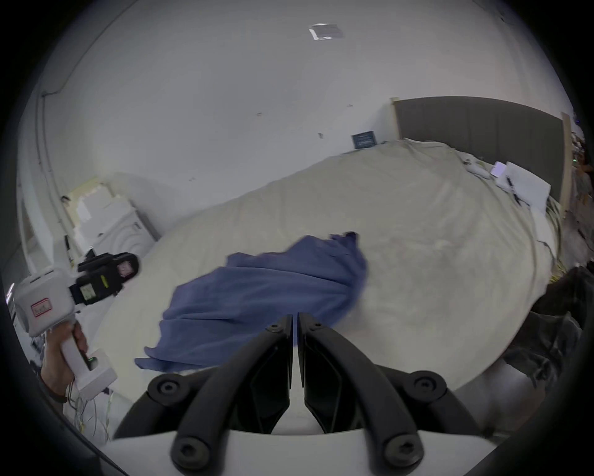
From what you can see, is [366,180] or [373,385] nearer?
[373,385]

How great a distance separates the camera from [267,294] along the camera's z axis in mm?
327

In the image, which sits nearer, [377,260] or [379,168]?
[377,260]

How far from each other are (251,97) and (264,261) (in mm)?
1102

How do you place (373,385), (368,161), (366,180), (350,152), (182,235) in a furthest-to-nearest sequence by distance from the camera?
(350,152)
(182,235)
(368,161)
(366,180)
(373,385)

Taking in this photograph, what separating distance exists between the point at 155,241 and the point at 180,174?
0.644 metres

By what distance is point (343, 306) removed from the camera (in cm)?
25.1

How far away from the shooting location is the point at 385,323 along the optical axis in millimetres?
233

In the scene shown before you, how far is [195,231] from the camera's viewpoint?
33.94 inches

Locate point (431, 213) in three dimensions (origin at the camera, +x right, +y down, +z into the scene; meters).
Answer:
(0.351, -0.065, 0.370)

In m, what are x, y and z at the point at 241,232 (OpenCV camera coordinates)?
(-0.208, -0.021, 0.635)

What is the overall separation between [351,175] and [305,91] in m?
0.735

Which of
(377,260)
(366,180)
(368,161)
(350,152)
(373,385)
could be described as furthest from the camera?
(350,152)

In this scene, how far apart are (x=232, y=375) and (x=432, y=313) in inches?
11.56

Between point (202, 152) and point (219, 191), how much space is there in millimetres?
321

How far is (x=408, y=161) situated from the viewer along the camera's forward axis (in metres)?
0.644

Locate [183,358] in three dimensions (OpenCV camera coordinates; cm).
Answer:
(-23.7, 24.9, 25.9)

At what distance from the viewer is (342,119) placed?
1.019m

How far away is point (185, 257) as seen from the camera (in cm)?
64.8

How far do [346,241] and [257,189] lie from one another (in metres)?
0.843

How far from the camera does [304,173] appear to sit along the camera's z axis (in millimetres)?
996

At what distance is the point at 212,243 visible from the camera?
656mm

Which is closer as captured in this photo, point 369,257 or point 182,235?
point 369,257
